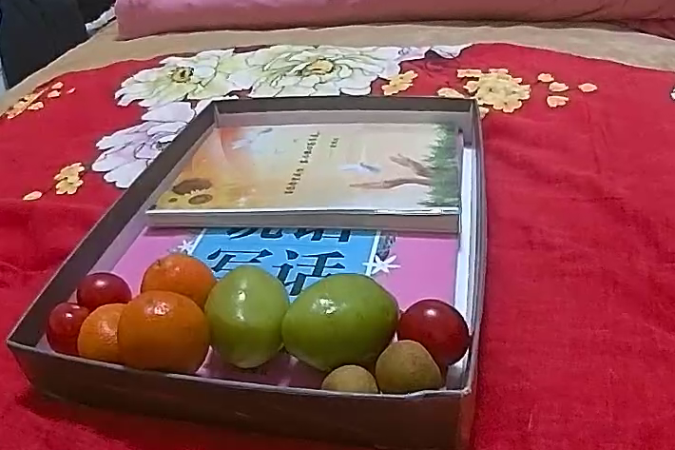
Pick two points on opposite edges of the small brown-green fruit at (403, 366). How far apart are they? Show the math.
Actual span ≈ 2.5 cm
Edges: (375, 370), (435, 362)
Span in pixels = √((435 - 375)² + (370 - 362)²) = 61 px
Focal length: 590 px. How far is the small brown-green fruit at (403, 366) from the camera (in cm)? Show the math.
Distance from the camera = focal length × actual span / span in pixels = 590 × 2.5 / 61 = 24.2 cm
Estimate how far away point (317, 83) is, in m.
0.54
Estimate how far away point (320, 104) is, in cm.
46.5
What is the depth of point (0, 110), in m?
0.66
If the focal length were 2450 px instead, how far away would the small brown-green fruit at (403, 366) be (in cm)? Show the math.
Distance from the camera = focal length × actual span / span in pixels = 2450 × 2.5 / 61 = 100.4 cm
